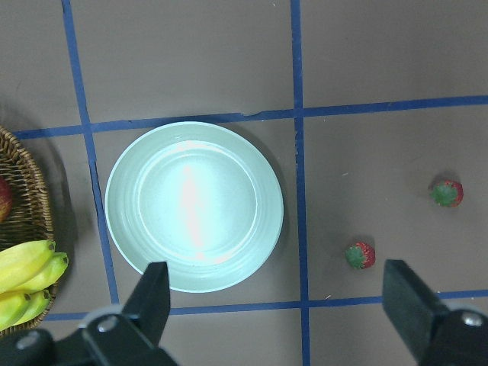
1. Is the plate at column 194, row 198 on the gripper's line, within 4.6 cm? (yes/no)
No.
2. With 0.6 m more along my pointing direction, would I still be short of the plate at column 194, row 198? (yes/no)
No.
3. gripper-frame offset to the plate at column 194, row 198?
8.2 cm to the left, then 3.3 cm down, then 25.1 cm forward.
